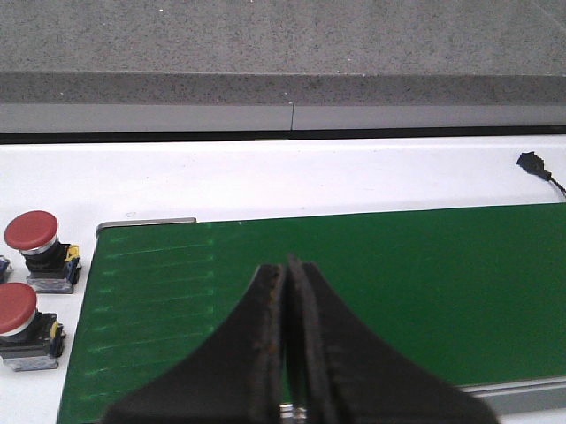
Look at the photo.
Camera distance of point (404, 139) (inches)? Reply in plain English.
It's roughly 22.1 inches from the lens.
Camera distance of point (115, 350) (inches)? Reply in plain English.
It's roughly 11.2 inches from the lens.
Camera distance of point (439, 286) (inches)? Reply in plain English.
It's roughly 13.0 inches from the lens.
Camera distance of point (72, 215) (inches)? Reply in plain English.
It's roughly 17.4 inches from the lens.
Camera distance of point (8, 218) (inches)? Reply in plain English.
It's roughly 17.1 inches from the lens.
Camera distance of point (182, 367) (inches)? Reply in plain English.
It's roughly 2.7 inches from the lens.
